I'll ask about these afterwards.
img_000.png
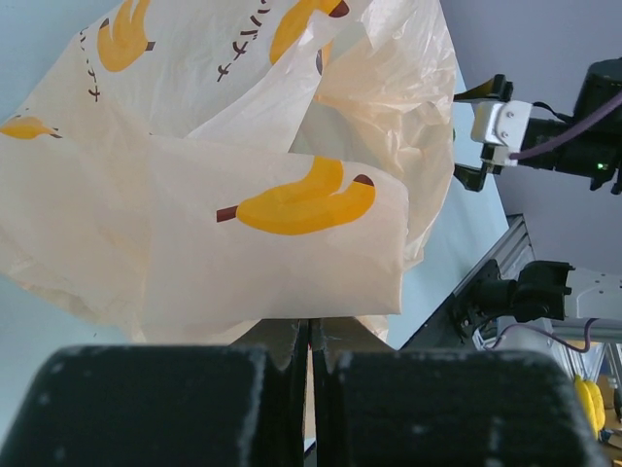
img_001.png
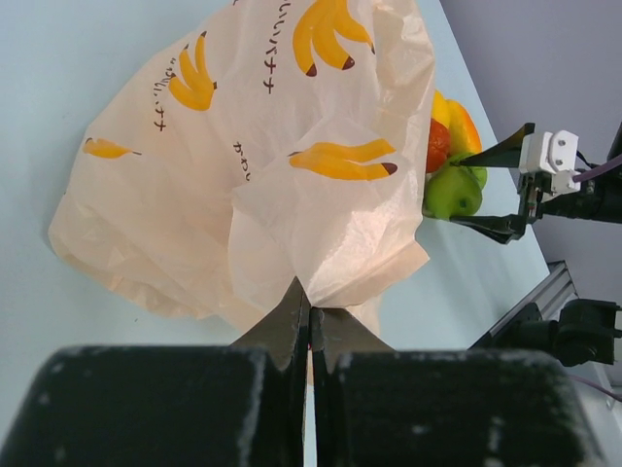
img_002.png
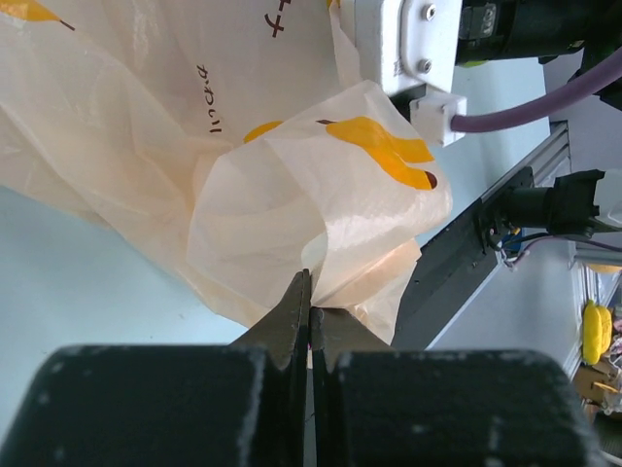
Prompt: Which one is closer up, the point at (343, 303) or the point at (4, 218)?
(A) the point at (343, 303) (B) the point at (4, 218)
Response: A

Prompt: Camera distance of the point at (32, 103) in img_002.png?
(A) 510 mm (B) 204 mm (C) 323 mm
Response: B

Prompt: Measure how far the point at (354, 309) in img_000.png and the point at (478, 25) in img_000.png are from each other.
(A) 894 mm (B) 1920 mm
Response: A

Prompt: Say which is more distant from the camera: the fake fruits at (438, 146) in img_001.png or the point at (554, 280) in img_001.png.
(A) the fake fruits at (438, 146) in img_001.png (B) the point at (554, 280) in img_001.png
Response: B

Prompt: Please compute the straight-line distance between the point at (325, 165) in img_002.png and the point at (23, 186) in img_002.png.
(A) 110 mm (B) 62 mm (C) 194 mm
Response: C

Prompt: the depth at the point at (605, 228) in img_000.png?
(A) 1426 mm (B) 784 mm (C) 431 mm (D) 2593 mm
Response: B

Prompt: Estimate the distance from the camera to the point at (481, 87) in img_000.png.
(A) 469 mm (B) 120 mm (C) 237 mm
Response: A

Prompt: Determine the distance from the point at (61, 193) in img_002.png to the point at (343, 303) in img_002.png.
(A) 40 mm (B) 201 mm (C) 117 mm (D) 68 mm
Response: B

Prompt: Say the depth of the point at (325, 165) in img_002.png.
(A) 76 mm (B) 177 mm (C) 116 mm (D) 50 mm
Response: C

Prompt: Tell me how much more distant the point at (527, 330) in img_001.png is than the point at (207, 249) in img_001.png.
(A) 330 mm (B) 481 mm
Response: A

